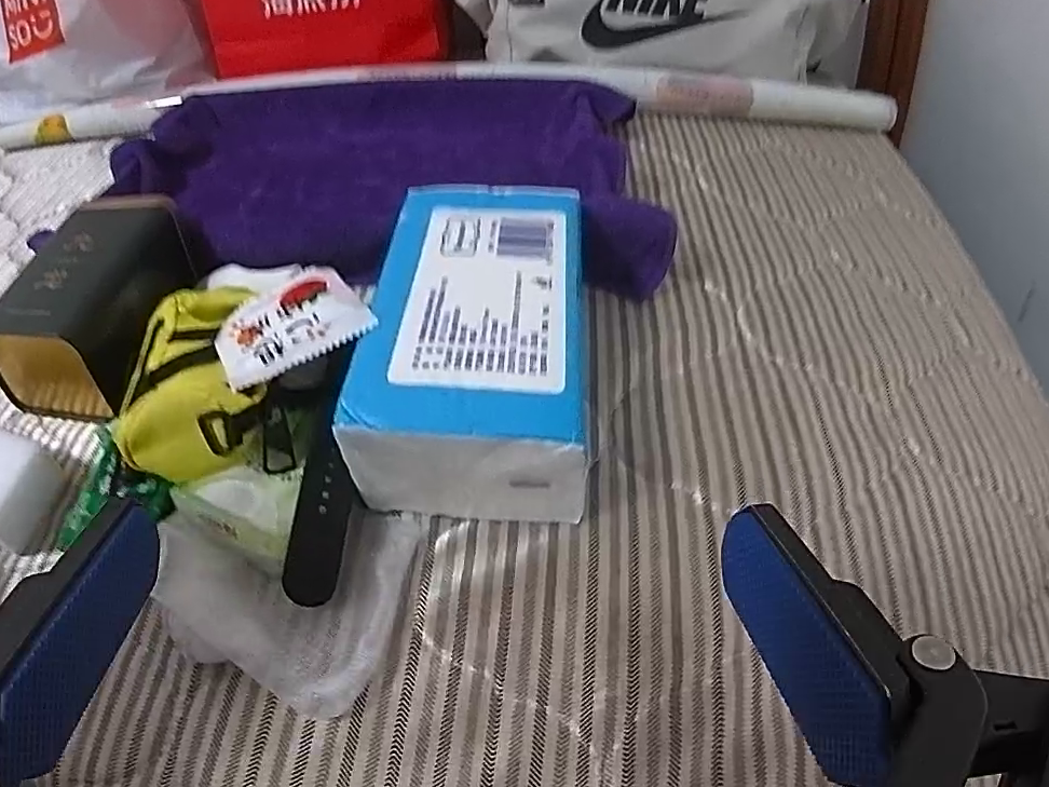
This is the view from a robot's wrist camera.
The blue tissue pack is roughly 87 mm across.
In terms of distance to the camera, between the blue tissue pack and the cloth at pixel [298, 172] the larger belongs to the cloth.
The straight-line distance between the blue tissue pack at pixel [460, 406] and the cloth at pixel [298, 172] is 304 mm.
